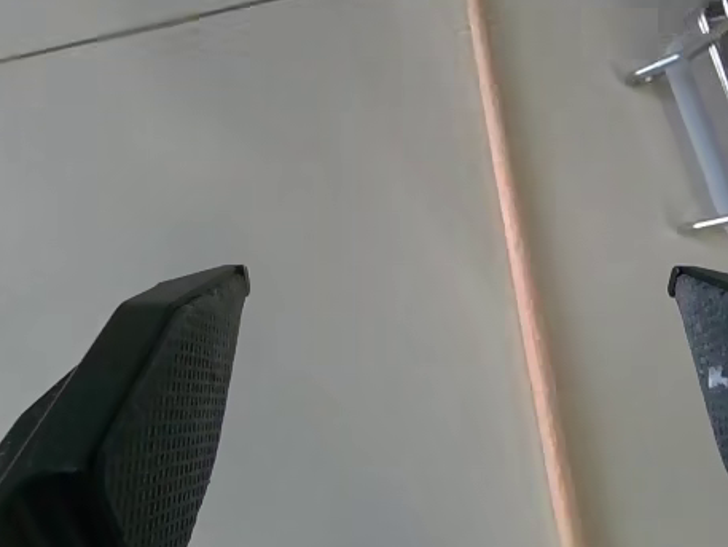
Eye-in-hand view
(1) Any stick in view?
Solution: Yes.
